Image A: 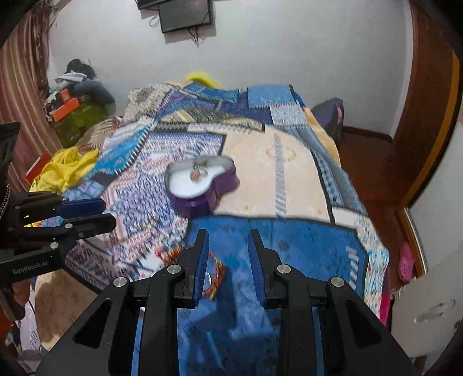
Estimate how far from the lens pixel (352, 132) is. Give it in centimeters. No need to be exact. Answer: 142
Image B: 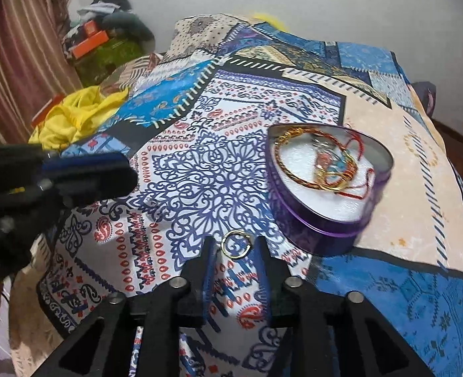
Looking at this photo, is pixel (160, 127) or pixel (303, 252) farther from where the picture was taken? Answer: pixel (160, 127)
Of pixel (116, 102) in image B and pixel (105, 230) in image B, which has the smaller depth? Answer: pixel (105, 230) in image B
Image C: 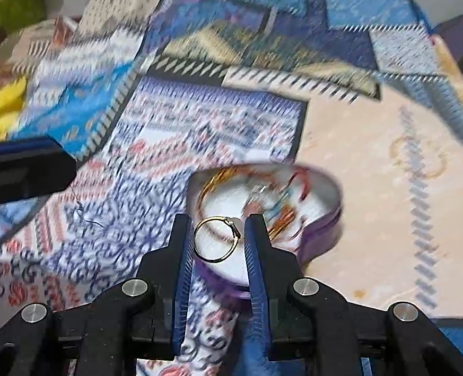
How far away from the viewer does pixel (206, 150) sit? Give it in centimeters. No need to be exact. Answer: 27
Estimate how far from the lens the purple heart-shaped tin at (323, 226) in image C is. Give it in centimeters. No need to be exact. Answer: 19
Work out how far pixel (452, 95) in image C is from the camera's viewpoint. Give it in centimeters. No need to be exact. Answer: 41
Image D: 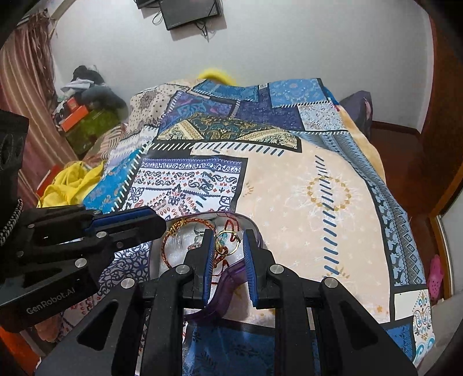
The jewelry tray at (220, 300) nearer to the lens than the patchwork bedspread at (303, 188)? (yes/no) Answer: Yes
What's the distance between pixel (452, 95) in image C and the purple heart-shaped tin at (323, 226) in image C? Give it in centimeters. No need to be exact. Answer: 40
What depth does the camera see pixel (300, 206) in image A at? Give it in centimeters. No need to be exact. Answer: 20
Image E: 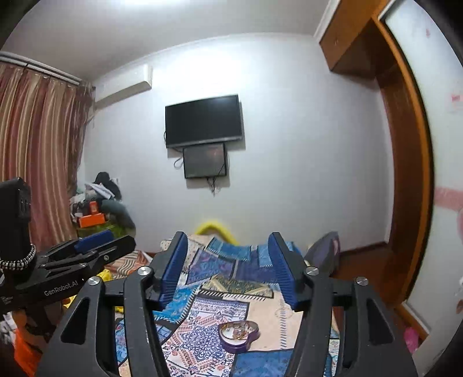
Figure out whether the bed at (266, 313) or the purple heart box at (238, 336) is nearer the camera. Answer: purple heart box
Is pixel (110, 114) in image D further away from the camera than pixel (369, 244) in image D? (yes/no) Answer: Yes
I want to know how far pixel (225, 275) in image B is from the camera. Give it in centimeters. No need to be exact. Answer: 11
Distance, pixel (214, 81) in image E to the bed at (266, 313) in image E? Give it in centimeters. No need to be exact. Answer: 187
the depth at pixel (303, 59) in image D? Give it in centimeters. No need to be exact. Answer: 92
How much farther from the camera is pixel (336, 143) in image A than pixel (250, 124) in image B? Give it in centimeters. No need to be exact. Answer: 102
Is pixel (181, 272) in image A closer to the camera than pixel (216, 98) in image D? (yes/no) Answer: Yes
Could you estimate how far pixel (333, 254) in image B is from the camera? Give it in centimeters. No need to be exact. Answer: 11
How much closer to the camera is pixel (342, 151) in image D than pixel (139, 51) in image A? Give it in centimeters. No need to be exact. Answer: 72
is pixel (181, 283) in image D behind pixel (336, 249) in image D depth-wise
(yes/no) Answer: No
